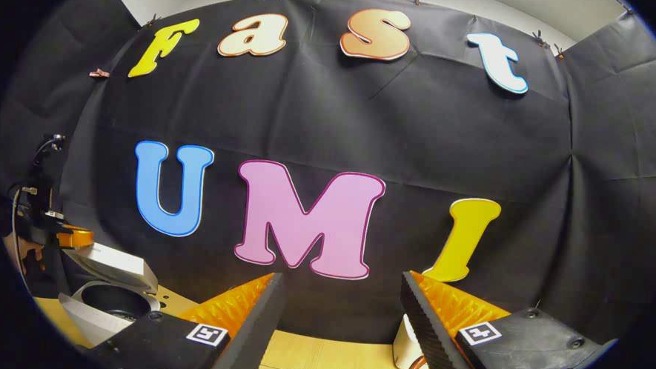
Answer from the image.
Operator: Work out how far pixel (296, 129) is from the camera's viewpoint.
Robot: Roughly 54.7 cm.
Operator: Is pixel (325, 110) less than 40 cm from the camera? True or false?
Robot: False.
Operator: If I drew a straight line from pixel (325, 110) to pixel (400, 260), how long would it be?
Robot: Roughly 46.6 cm.
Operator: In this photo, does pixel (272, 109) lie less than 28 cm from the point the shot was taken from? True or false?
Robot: False.
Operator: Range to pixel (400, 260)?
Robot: Roughly 56.4 cm.
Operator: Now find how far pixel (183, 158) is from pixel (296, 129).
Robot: Roughly 32.4 cm.
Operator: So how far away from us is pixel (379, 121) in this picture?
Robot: Roughly 54.2 cm.
